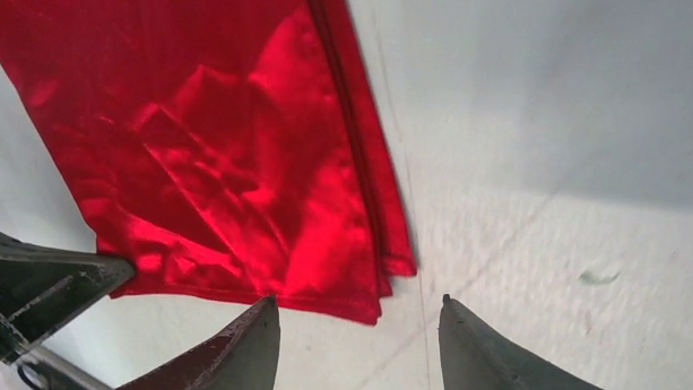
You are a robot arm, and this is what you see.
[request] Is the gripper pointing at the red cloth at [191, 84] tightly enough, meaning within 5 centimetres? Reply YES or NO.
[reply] NO
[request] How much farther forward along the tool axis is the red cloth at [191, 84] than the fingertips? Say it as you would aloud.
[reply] twelve centimetres
